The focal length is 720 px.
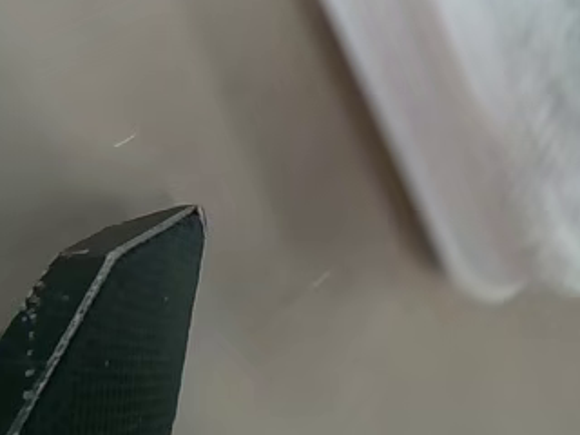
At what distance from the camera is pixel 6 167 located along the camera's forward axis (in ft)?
0.324

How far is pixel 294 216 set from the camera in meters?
0.128

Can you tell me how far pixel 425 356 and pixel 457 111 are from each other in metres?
0.051

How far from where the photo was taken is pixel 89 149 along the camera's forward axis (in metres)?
0.106

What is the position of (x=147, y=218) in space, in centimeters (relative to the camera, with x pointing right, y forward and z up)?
(-1.8, 9.4, 0.0)

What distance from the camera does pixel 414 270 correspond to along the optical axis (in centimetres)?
14.5

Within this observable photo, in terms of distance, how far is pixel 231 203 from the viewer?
11.9 centimetres

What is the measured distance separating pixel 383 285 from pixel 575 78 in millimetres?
56

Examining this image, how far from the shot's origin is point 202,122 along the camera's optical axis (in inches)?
4.64

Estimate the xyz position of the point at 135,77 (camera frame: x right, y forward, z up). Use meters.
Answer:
(-0.023, 0.112, 0.022)

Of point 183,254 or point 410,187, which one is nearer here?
point 183,254

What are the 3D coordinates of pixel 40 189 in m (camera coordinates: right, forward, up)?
(-0.033, 0.101, 0.004)

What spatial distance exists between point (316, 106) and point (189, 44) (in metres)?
0.028

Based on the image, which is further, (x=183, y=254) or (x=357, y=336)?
(x=357, y=336)

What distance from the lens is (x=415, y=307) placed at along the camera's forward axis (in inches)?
5.66

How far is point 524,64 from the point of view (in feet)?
0.409

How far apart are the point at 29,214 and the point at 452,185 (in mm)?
71

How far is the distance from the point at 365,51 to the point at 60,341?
83 millimetres

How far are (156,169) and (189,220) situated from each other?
0.82 inches

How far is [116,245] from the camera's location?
0.261ft
